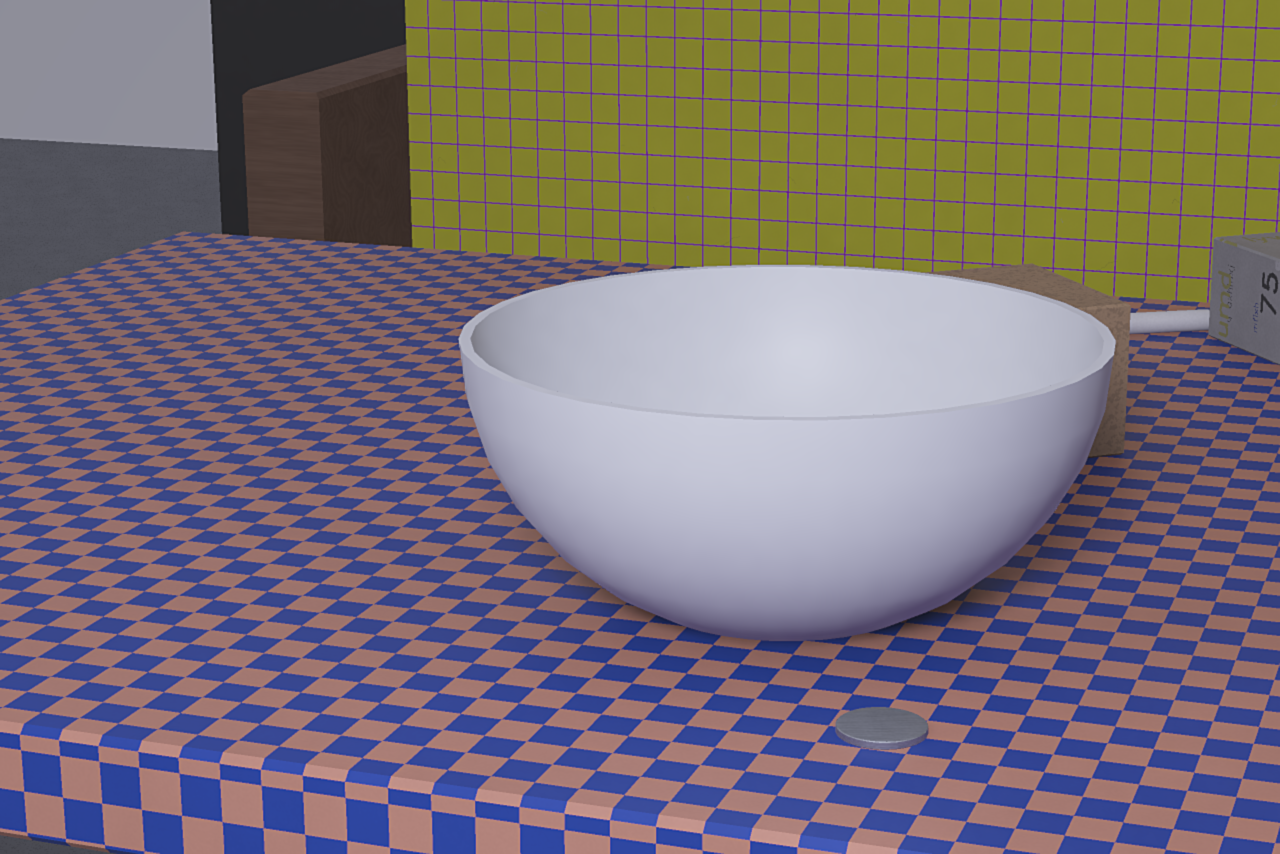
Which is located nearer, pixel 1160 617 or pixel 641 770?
pixel 641 770

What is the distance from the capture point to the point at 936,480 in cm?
60.3

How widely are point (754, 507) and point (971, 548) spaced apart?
6.0cm

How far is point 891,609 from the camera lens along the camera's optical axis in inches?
25.06

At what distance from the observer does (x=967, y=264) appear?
1337mm

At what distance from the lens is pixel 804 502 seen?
1.966 feet

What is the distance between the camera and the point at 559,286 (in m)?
0.73

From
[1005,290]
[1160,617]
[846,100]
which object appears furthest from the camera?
[846,100]

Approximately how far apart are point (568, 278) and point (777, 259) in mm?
317

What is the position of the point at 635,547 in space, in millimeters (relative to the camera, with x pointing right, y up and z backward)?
(-1, -29, -622)

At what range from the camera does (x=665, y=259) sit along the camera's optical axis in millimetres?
1394

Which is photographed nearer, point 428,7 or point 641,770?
point 641,770

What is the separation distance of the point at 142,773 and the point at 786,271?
0.26m

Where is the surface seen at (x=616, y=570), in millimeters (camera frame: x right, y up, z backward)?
(-6, -36, -636)

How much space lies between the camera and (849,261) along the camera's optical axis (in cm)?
135.9

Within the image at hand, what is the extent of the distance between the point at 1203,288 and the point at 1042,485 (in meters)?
0.70

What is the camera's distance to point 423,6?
1404 millimetres
